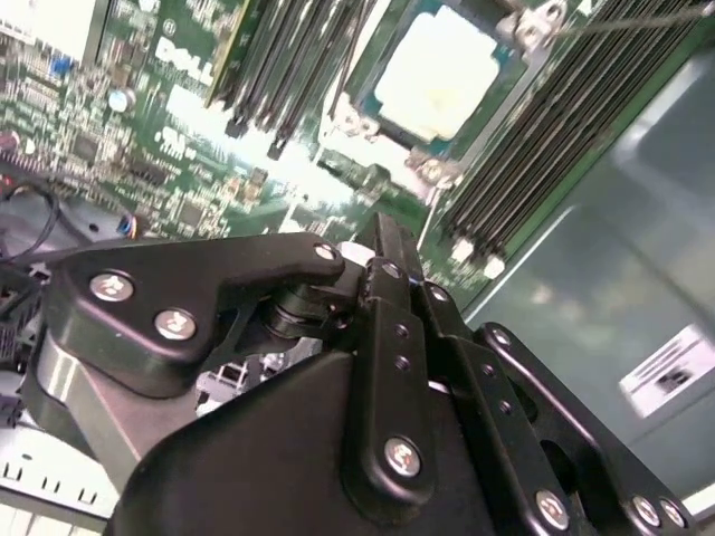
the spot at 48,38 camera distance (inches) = 7
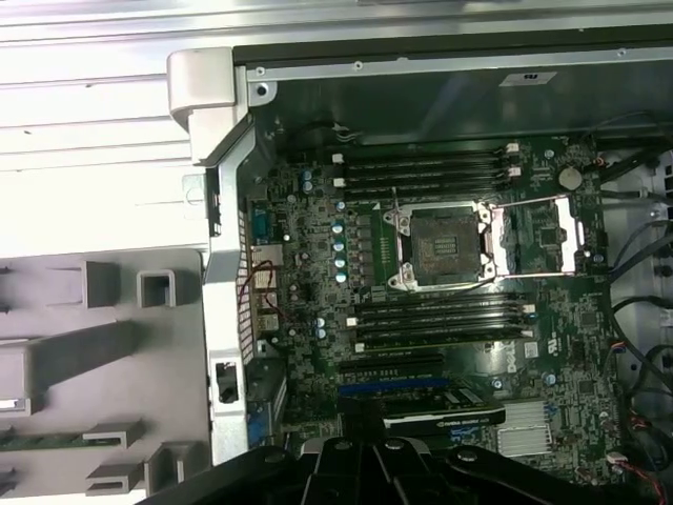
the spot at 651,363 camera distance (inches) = 14
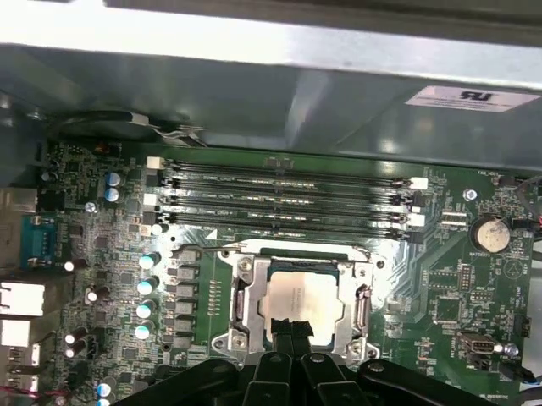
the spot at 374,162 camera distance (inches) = 8
